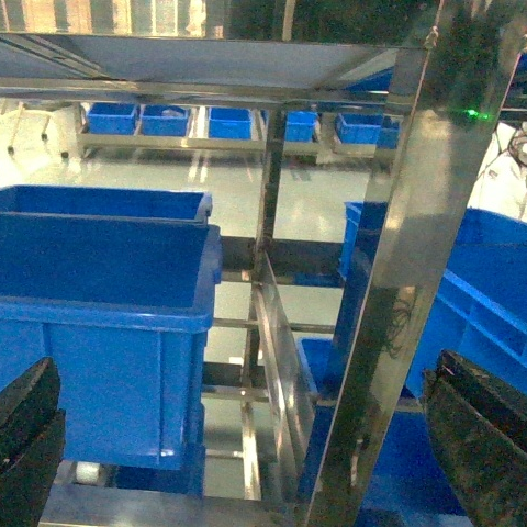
The blue crate located at (x=34, y=318), relative to the gripper: left side or right side?
That's left.
How much does the wrist need to advance for the fingertips to be even with the blue crate located at (x=34, y=318)?
About 8.5 inches.
